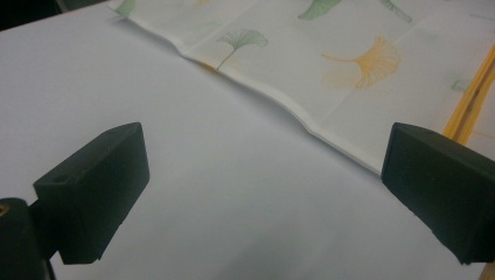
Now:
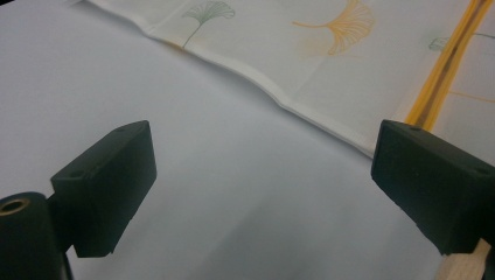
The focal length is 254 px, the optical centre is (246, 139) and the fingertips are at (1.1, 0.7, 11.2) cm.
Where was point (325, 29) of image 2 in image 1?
[353, 64]
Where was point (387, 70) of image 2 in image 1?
[411, 107]
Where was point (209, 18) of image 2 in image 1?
[243, 44]
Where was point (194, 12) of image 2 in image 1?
[228, 37]
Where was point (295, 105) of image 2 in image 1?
[324, 132]
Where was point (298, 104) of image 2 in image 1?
[326, 131]
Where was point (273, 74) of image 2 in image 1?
[303, 101]
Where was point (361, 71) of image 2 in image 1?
[387, 106]
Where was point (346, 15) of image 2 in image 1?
[373, 52]
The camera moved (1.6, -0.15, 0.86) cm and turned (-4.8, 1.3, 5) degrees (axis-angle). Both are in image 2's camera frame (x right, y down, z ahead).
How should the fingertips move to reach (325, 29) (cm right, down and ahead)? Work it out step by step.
Match in image 1: (353, 64)
Lens distortion: small
With the camera's turn undone = (353, 64) rotated by (4.8, -1.3, -5) degrees = (341, 32)
Disparity in x = 341 - 325 = 16 px
Pixels from centre = 341 - 246 = 95 px
Depth = (focal length * move right - pixels from centre * move ahead) / disparity = (254 * 1.6 - 95 * 0.86) / 16 = (406.4 - 81.7) / 16 = 324.7 / 16 = 20.3 cm
Right of the camera = (x - centre x) * depth / focal length = (325 - 246) * 20.3 / 254 = 6.3 cm
Down from the camera = (y - centre y) * depth / focal length = (29 - 139) * 20.3 / 254 = -8.8 cm
From the fingertips = (right, down, depth) - fingertips = (6.3, -8.8, 20.3) - (1.1, 0.7, 11.2) = (5.2, -9.5, 9.1) cm
Between the fingers? no
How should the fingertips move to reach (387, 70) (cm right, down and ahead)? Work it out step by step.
Match in image 1: (411, 107)
Lens distortion: small, but the point shifts too little to triangulate reliably
Estimated depth ≈ 17.5 cm
Right of the camera = (x - centre x) * depth / focal length = (387 - 246) * 17.5 / 254 = 9.7 cm
Down from the camera = (y - centre y) * depth / focal length = (70 - 139) * 17.5 / 254 = -4.8 cm
From the fingertips = (right, down, depth) - fingertips = (9.7, -4.8, 17.5) - (1.1, 0.7, 11.2) = (8.6, -5.5, 6.3) cm
Between the fingers? no
